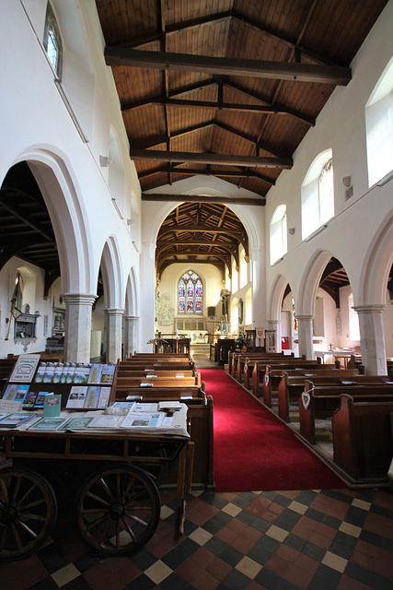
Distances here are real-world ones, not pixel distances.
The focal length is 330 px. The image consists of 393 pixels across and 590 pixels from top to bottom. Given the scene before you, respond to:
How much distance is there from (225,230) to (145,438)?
1381 centimetres

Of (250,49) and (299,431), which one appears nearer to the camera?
(299,431)

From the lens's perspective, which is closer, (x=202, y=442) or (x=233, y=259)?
(x=202, y=442)

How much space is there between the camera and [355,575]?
1996 millimetres

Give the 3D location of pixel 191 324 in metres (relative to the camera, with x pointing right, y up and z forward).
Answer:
(-0.32, -2.08, 22.73)

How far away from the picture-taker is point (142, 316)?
12523mm

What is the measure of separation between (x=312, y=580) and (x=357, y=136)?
275 inches

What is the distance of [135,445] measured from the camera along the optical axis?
241cm

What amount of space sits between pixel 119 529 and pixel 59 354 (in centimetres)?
729

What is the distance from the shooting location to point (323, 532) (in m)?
2.40

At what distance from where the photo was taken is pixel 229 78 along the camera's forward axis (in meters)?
8.21

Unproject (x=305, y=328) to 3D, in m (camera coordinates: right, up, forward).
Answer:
(3.12, -0.96, 9.37)

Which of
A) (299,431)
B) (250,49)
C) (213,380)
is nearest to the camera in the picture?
(299,431)

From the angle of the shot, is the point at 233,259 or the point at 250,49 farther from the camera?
the point at 233,259

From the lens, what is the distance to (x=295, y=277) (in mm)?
9797

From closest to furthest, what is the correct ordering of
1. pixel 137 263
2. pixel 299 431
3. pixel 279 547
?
pixel 279 547 → pixel 299 431 → pixel 137 263

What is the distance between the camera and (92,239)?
217 inches

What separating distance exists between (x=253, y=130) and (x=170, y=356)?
708 centimetres

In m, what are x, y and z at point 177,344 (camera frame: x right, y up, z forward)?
(-0.75, -1.92, 12.73)

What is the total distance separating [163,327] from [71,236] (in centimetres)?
1803

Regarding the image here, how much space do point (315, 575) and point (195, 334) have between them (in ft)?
65.5

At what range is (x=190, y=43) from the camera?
691 cm

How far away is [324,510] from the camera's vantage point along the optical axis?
106 inches
